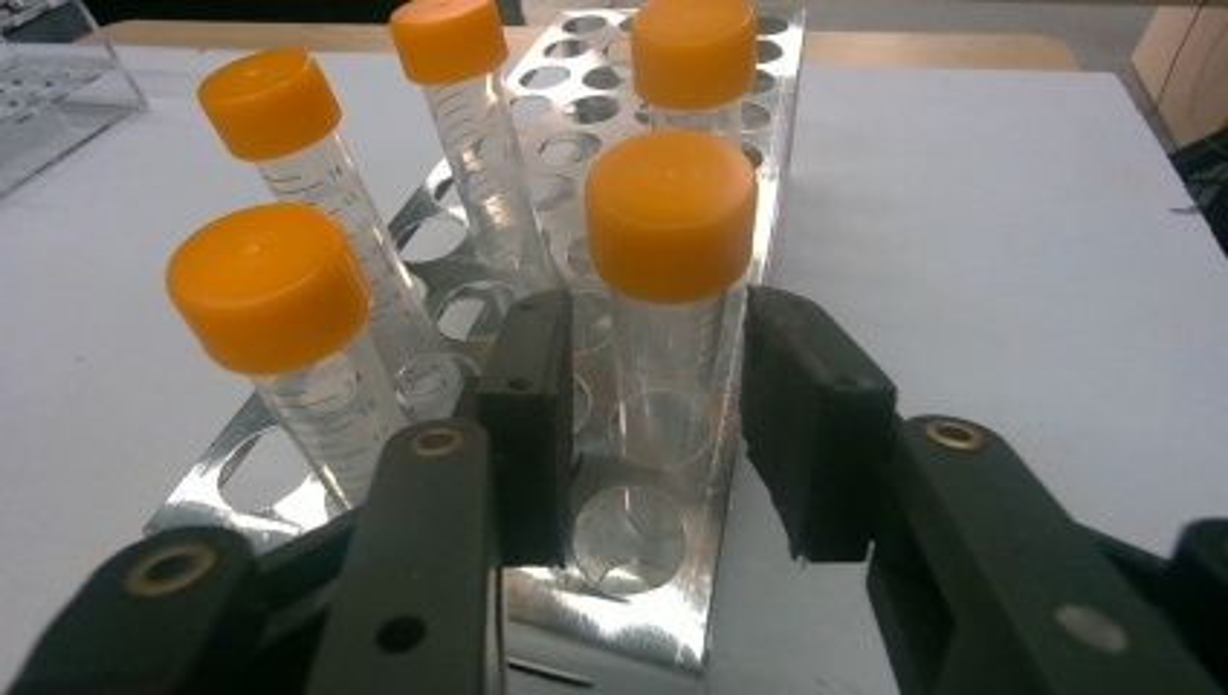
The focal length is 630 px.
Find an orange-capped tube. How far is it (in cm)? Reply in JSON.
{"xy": [267, 282], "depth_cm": 7.1}
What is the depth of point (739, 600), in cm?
16.7
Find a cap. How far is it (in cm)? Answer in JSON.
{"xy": [267, 97], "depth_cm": 10.4}
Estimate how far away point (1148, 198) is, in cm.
26.8
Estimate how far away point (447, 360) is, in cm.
13.3
